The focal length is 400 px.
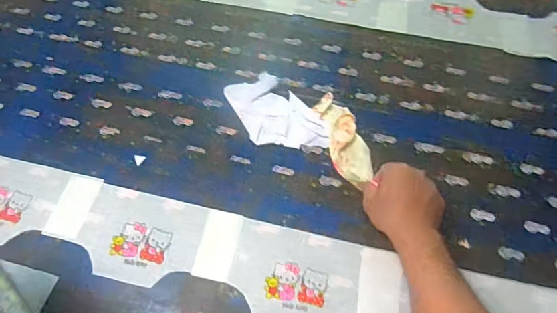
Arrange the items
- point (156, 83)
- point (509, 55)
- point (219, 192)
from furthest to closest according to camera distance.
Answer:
point (509, 55) > point (156, 83) > point (219, 192)

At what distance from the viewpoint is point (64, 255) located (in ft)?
1.804

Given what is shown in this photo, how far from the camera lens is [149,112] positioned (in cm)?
69.3

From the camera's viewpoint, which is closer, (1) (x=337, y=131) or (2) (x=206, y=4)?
(1) (x=337, y=131)

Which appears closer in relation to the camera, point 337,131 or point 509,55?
point 337,131

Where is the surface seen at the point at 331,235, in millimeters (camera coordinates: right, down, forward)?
(75, 116, 590)

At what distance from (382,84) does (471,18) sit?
264 millimetres

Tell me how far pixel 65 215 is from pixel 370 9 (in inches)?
27.23

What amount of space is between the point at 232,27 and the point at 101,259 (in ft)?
1.659

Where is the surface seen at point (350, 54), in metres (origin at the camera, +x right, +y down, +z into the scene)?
(0.133, -0.194, 0.783)

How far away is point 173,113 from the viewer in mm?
691

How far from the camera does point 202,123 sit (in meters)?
0.684

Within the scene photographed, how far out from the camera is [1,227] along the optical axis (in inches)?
22.27

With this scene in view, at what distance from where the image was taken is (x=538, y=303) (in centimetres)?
56.6

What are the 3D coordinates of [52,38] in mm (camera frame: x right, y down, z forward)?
(-455, -237, 773)

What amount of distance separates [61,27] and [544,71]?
0.940 m

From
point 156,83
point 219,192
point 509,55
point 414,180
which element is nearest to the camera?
point 414,180

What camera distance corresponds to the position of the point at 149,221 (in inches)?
23.17

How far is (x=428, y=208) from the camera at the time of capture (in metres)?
0.521

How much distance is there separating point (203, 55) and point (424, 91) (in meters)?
0.413

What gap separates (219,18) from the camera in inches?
32.25

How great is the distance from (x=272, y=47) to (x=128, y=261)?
0.477 m

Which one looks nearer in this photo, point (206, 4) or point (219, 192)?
point (219, 192)
